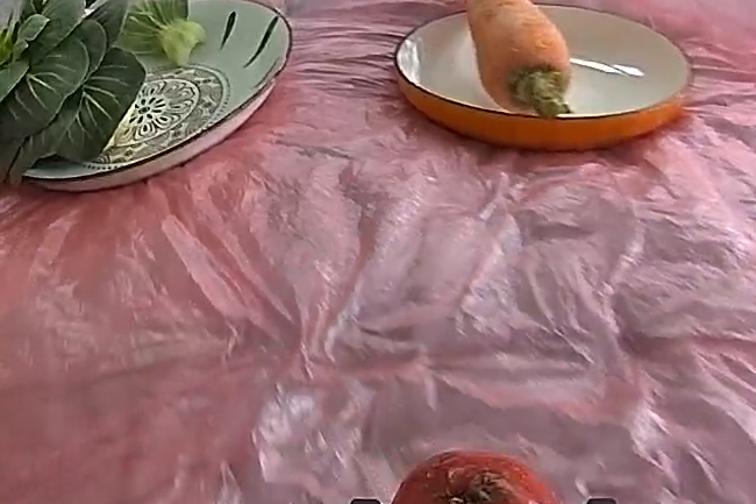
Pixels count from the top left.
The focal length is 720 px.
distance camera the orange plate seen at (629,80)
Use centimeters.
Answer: 38.3 centimeters
